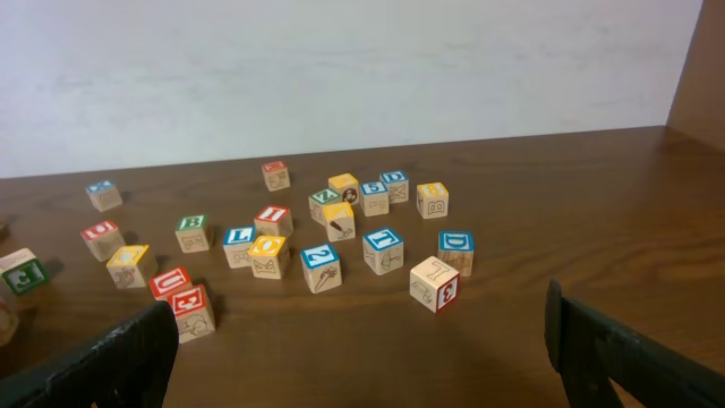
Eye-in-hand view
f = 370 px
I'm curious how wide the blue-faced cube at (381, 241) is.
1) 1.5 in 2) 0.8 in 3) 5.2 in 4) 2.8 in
1
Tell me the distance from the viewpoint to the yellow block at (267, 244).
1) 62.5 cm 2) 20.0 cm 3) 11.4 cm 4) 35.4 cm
4
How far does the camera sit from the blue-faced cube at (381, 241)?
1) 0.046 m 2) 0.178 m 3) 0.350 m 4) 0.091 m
3
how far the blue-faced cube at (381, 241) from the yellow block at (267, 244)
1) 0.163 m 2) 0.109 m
2
